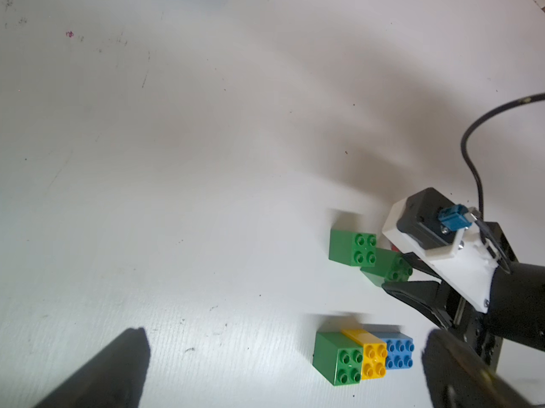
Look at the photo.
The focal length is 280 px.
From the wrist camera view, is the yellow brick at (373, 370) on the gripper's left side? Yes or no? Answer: no
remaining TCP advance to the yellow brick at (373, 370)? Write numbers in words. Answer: eleven centimetres
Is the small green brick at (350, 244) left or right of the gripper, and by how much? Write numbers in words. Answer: seven centimetres to the right
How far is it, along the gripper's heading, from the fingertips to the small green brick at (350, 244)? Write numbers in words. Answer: seventeen centimetres
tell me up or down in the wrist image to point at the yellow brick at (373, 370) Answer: down
